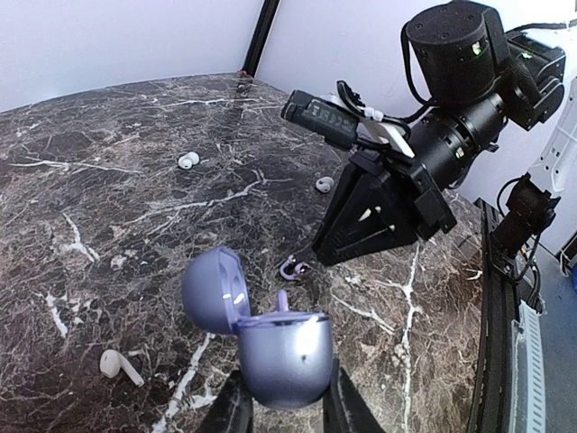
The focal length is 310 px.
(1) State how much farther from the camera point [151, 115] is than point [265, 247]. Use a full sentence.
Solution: Along the optical axis, point [151, 115] is offset behind point [265, 247] by 0.141 metres.
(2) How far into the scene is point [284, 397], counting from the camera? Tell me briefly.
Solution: Point [284, 397] sits 0.074 metres from the camera.
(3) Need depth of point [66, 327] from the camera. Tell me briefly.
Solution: From the lens, point [66, 327] is about 0.172 metres away.
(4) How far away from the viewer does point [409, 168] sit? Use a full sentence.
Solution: The distance from the camera to point [409, 168] comes out to 0.197 metres.
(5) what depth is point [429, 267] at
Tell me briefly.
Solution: Measured from the camera, point [429, 267] is 0.363 metres away.
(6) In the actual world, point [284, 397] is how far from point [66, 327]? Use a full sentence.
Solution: The segment joining point [284, 397] and point [66, 327] has a length of 0.182 metres.
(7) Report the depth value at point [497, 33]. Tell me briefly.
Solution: Along the camera's viewing axis, point [497, 33] is 0.153 metres out.
